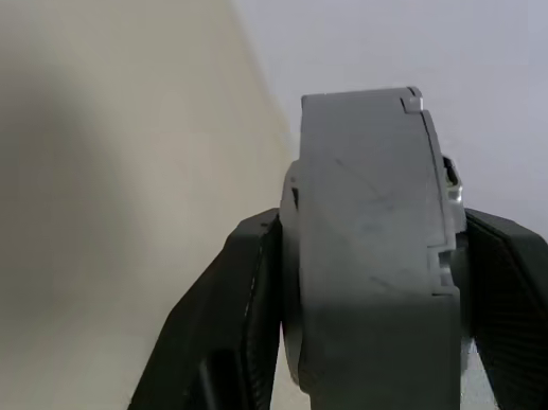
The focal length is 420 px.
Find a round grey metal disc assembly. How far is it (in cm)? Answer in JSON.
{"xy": [372, 215], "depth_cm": 7.7}
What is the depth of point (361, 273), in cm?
7.3
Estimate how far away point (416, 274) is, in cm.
7.2
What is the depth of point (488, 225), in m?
0.080
